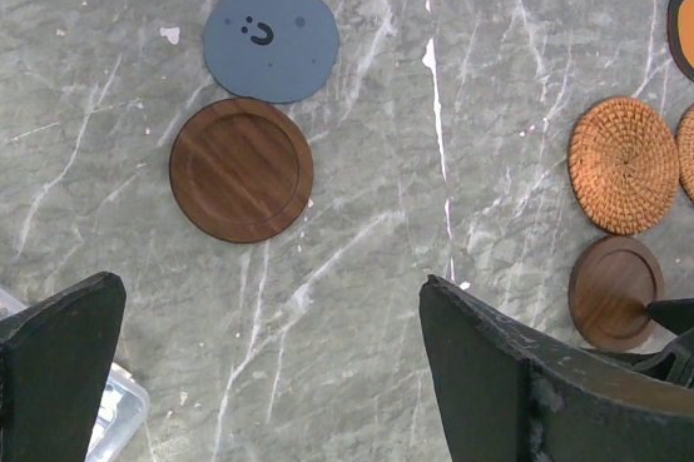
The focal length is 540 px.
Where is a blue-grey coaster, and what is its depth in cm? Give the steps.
Position in the image: (271, 35)
Opposite edges: (208, 19), (334, 61)
Span in pixels = √((334 - 208)² + (61 - 19)²) = 133 px
Actual span ≈ 8.5 cm
Distance = focal length · actual span / span in pixels = 540 · 8.5 / 133 = 34.5 cm
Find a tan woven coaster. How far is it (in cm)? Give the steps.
Position in the image: (621, 147)
Opposite edges: (623, 98), (623, 234)
Span in pixels = 234 - 98 = 136 px
Actual span ≈ 10.7 cm
Distance = focal length · actual span / span in pixels = 540 · 10.7 / 136 = 42.5 cm
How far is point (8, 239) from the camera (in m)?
0.305
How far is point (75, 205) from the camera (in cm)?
31.5
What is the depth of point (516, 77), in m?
0.400
